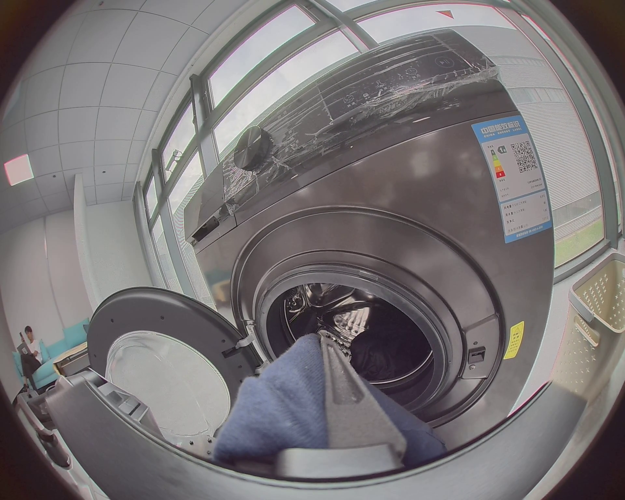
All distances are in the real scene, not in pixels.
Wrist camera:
Pixel (340, 104) and pixel (430, 373) are 39.4 cm apart.
Between pixel (393, 206) and pixel (285, 183), the one lying at greater depth is pixel (285, 183).
The estimated depth of pixel (431, 136) from the camera is 11.3 cm.
Pixel (430, 373) has a depth from the camera of 20.3 cm.
Between pixel (219, 359) and pixel (340, 104), the greater distance from the camera belongs to pixel (219, 359).
The distance between the lens and pixel (181, 301) is 26.9 cm.
